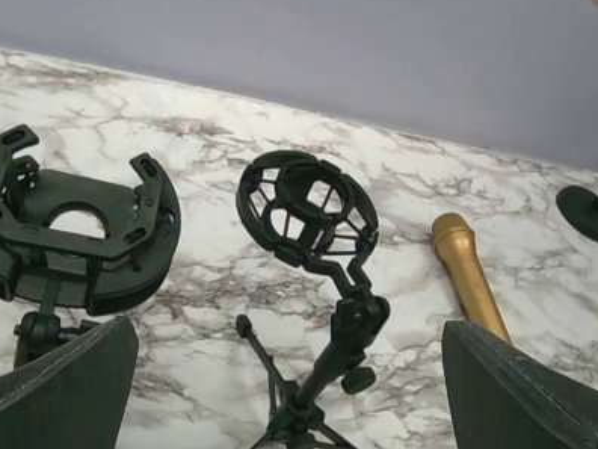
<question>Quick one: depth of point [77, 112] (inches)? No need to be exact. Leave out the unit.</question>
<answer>25</answer>
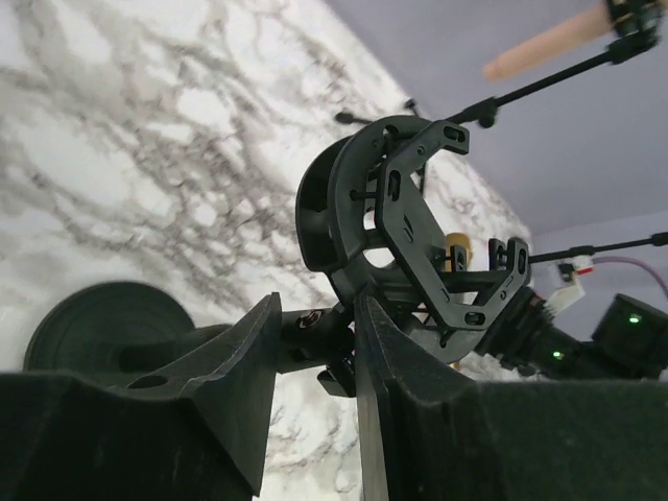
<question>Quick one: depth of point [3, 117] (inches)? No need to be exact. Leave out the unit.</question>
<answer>10</answer>
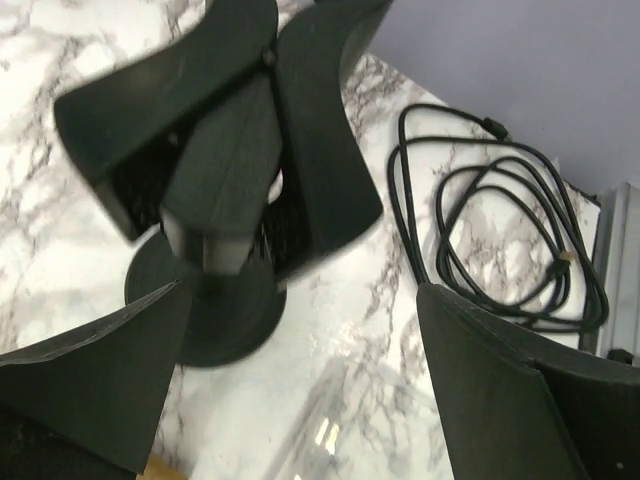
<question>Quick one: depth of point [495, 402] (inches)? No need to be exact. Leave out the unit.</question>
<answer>3</answer>
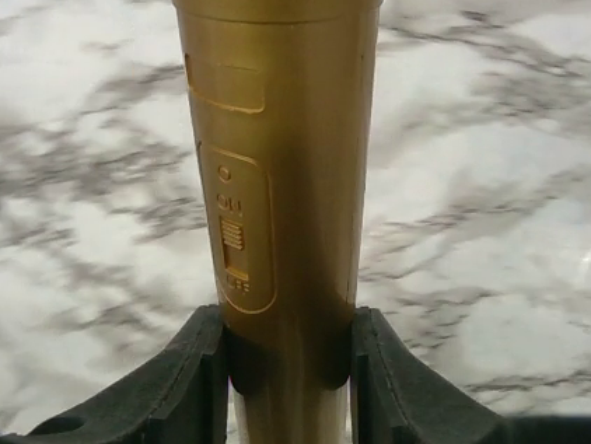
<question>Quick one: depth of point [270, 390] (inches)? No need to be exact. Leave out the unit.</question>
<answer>5</answer>
